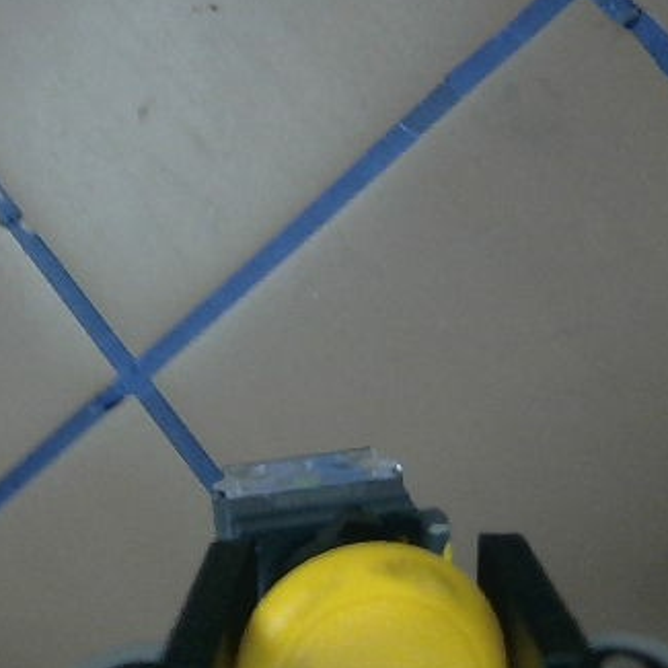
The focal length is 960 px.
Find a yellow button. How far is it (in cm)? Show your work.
Pixel: (373, 642)
Opposite edges: (243, 643), (502, 643)
Size in pixels = 502 - 243 = 259 px
True size ≈ 3.6 cm
Distance = focal length * true size / size in pixels = 960 * 3.6 / 259 = 13.3 cm
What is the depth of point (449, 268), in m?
0.366
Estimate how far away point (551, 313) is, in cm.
35.4
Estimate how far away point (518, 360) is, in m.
0.358
